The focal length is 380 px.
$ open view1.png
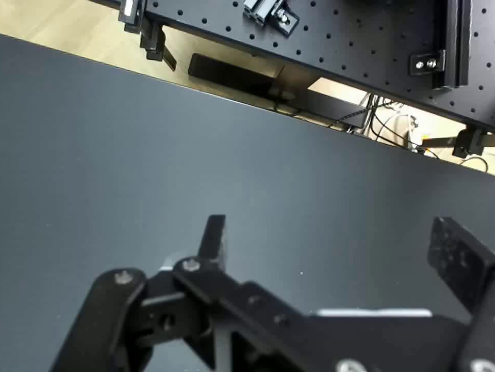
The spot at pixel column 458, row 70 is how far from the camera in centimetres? 47.9cm.
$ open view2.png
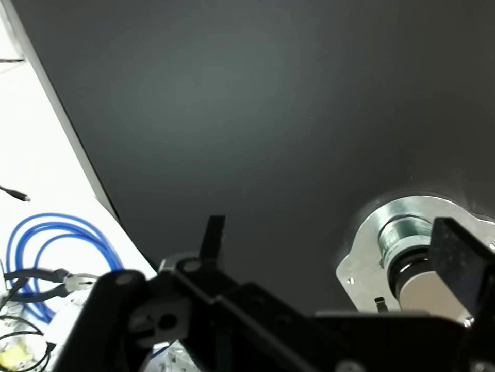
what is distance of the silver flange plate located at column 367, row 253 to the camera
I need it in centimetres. 43.5cm.
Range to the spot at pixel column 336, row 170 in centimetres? 43.3cm.
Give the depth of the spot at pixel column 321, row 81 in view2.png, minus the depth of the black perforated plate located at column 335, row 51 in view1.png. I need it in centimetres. -8.2cm.
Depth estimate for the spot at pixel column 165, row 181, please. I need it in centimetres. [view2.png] 48.6cm.
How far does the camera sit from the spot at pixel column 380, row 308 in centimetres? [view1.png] 55.0cm.
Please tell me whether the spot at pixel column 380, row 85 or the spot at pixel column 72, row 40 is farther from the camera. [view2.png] The spot at pixel column 72, row 40.
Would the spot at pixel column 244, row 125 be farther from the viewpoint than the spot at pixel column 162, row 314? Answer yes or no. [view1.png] Yes.
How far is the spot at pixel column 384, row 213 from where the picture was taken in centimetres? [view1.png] 53.4cm.
